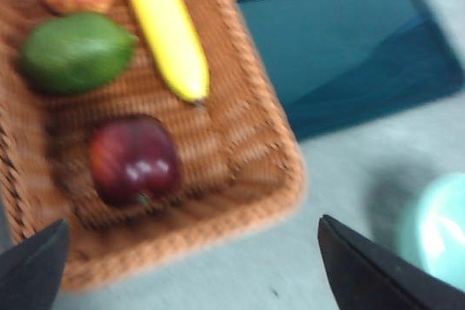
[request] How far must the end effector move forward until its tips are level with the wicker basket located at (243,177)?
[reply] Approximately 17.5 centimeters
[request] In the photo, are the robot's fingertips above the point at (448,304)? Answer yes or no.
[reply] Yes
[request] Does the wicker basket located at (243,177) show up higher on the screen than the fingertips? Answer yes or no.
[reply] Yes
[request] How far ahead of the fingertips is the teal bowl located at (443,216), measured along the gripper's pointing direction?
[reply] Approximately 21.8 centimeters
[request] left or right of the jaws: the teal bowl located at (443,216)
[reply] Right
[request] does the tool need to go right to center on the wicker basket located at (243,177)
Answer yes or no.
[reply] Yes
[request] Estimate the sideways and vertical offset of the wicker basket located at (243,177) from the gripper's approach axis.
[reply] 3.7 centimeters right, 7.0 centimeters down
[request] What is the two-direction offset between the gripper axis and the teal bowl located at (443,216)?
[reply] 23.4 centimeters right, 13.3 centimeters down
